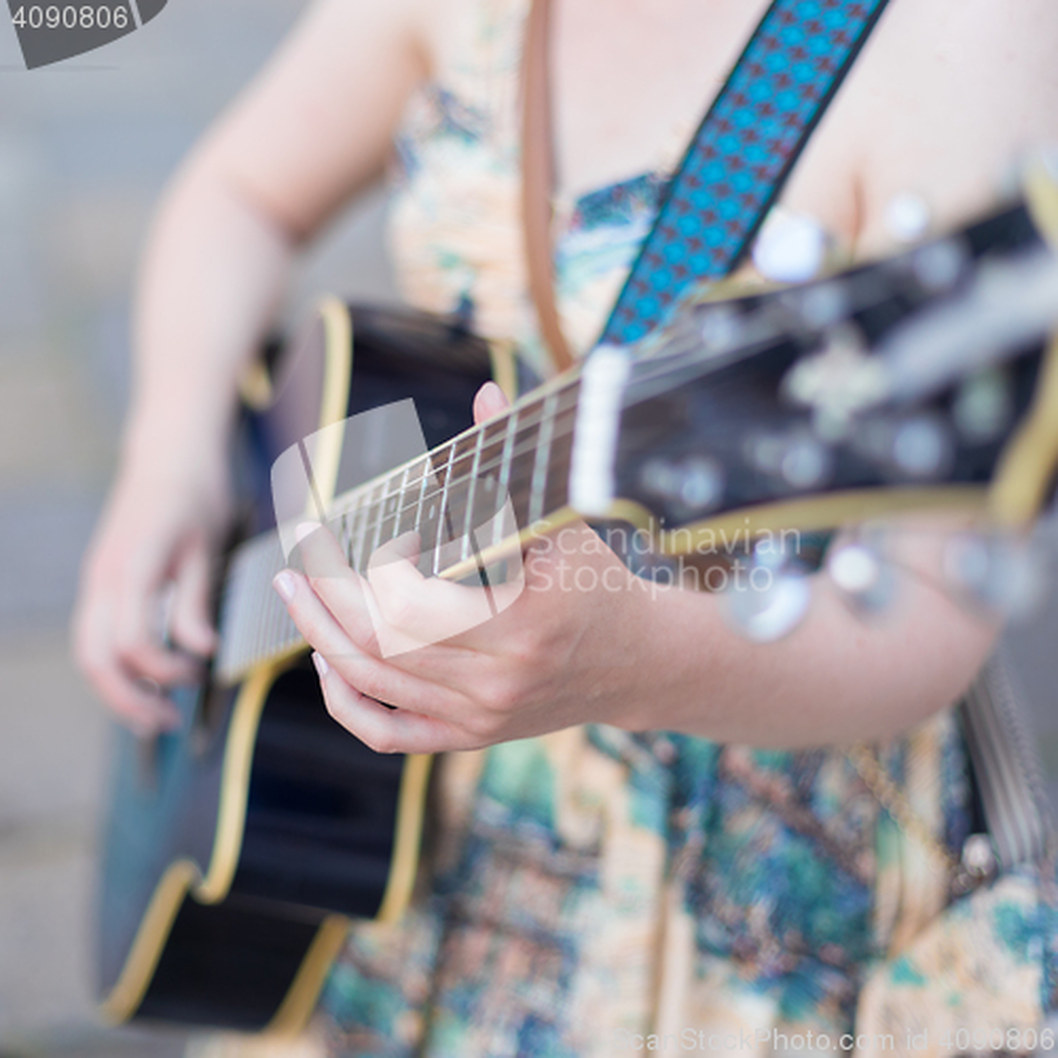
Measured across, the guitar neck comes to 46 millimeters.
Of the guitar body and the guitar neck, the one nearer the lens is the guitar neck.
The Euclidean distance from the guitar body at (271, 748) to the guitar neck at (424, 504) measures 327 millimeters.
